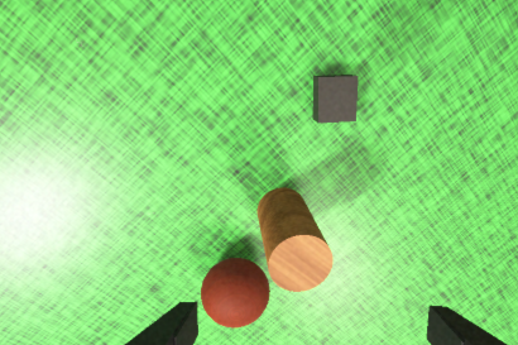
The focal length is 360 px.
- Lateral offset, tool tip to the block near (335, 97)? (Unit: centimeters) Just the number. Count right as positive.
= 2.5
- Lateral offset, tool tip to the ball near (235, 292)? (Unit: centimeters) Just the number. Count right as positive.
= -4.9
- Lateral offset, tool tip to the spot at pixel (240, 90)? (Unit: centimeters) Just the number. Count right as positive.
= -4.4
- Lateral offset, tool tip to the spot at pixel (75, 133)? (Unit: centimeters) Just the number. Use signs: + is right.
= -16.2
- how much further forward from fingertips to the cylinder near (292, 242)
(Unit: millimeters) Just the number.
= 95
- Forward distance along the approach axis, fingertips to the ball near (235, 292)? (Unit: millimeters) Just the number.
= 137
